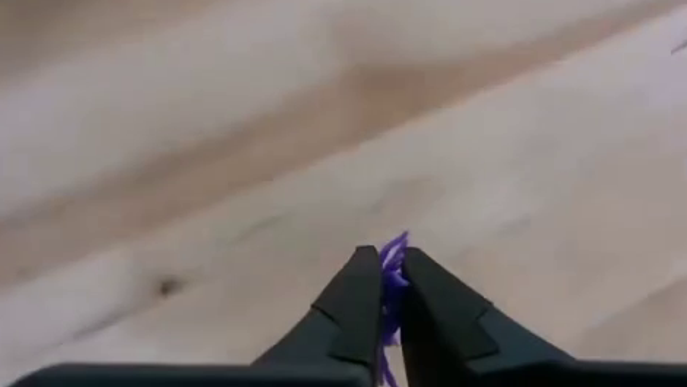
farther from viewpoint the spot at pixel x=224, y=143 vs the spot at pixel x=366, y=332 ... spot at pixel x=224, y=143
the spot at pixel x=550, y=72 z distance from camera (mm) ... 151
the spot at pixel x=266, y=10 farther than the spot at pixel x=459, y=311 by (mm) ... 67
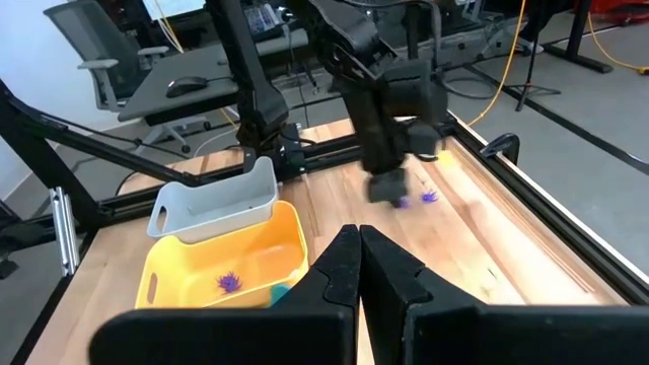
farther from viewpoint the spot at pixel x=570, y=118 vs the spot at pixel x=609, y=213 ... spot at pixel x=570, y=118
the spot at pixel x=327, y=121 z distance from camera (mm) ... 2619
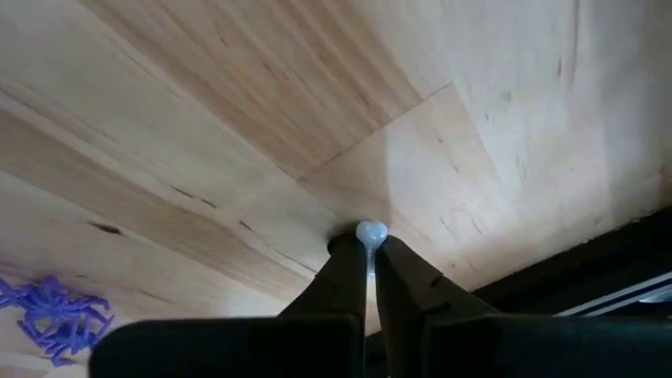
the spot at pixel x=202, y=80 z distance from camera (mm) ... 67
